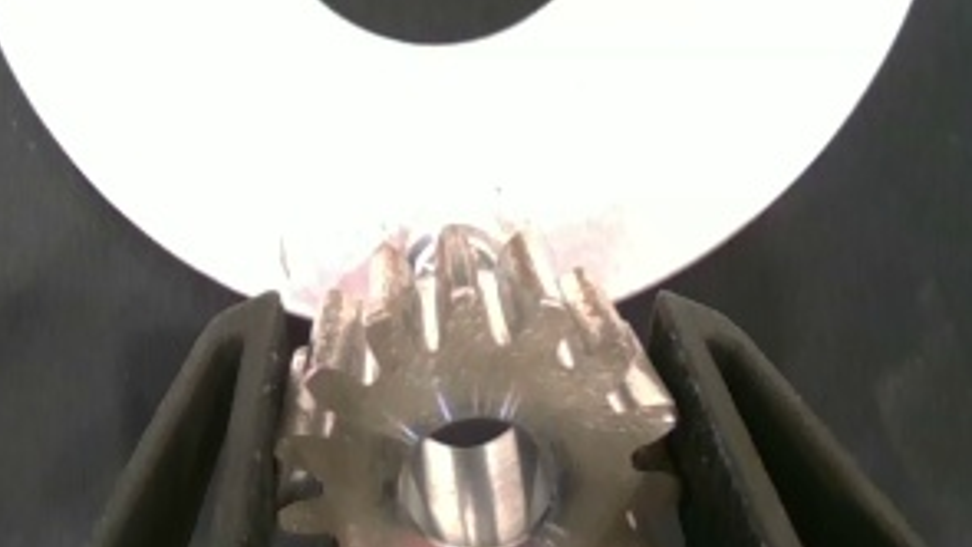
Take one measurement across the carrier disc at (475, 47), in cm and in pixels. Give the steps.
Actual size ~ 12.6 cm
Edge pixels: (1, 47), (887, 47)
Size in pixels = 887 - 1 = 886 px
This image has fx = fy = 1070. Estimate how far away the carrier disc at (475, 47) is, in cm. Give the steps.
Distance = focal length * actual size / size in pixels = 1070 * 12.6 / 886 = 15.2 cm
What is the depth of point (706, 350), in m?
0.106
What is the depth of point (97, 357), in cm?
17.9
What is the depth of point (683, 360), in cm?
10.6
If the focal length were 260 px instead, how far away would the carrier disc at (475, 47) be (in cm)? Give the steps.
Distance = focal length * actual size / size in pixels = 260 * 12.6 / 886 = 3.7 cm
